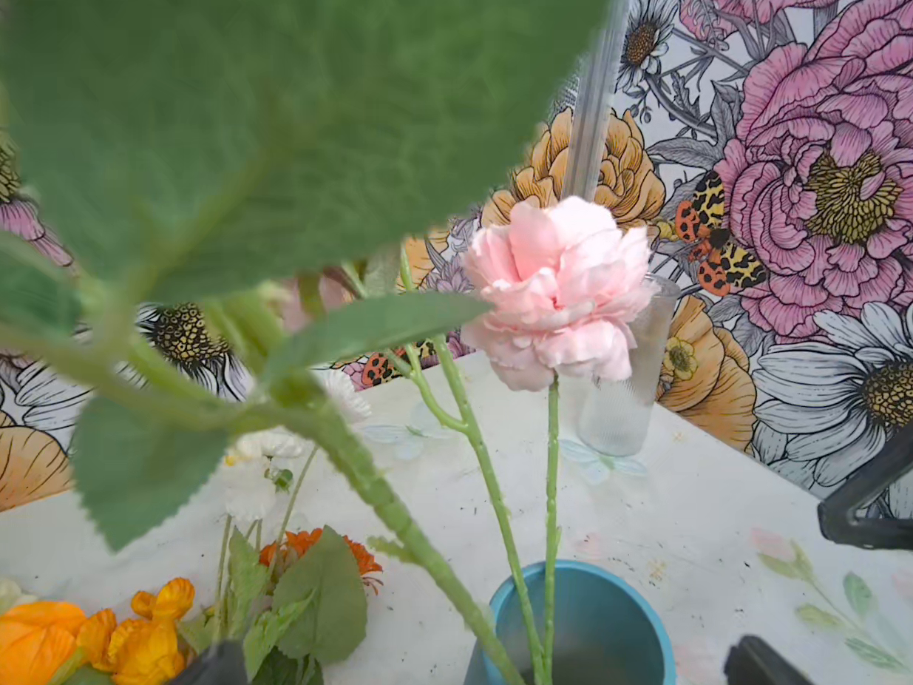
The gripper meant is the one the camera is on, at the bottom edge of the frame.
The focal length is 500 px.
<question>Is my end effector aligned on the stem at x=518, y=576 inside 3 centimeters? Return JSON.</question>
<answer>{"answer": false}</answer>
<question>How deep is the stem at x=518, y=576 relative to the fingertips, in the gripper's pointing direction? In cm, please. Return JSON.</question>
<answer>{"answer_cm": 8.6}</answer>
